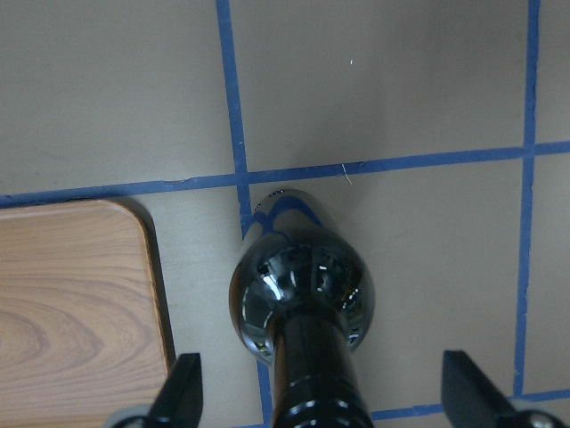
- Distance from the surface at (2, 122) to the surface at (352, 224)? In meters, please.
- ~0.293 m
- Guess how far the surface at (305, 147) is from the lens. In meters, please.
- Its depth is about 0.337 m.
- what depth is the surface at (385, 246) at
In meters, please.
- I'd say 0.358 m.
